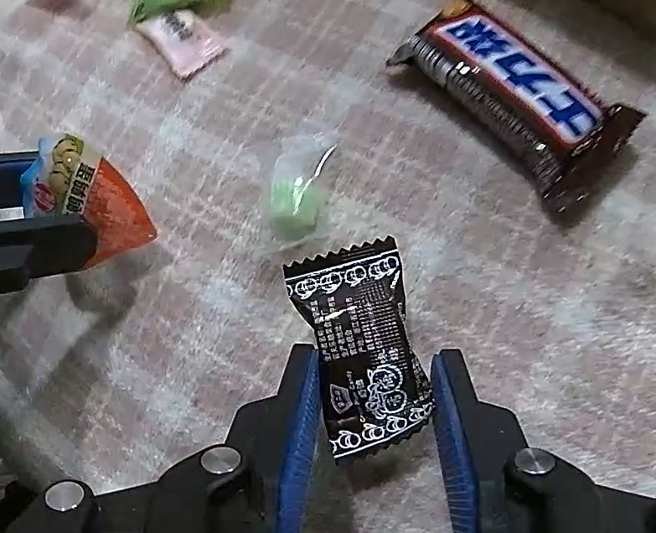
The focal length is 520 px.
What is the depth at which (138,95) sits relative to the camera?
17.8cm

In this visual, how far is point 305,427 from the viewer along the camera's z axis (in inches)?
3.60

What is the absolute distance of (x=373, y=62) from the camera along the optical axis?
0.16m

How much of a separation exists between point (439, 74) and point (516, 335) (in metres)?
0.08

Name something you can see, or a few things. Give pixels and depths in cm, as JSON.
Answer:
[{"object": "small black sachet", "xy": [368, 360], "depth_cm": 11.7}]

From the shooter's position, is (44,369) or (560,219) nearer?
(560,219)

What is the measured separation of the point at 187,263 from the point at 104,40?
0.360 ft

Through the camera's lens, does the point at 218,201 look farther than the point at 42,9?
No

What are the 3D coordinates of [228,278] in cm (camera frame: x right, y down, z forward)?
(-3.0, 0.4, 15.6)

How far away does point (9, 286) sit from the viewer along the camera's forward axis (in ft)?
0.38

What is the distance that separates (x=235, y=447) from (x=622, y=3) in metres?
0.18

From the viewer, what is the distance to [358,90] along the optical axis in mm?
161

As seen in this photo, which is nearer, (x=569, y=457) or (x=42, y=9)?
(x=569, y=457)

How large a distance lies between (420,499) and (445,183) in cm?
9.2

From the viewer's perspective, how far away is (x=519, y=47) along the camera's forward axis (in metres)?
0.13

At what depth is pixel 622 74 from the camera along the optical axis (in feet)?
0.47

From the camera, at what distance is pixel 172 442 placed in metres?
0.15

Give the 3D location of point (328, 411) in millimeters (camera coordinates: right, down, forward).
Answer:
(0, 33, 115)
